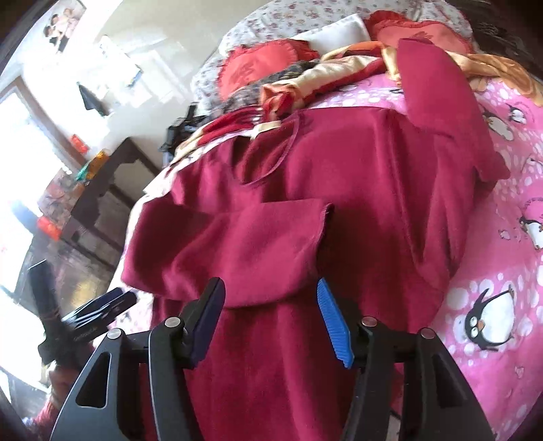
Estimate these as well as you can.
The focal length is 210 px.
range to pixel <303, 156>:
199 millimeters
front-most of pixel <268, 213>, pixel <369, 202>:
Pixel <369, 202>
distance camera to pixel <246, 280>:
178 millimeters
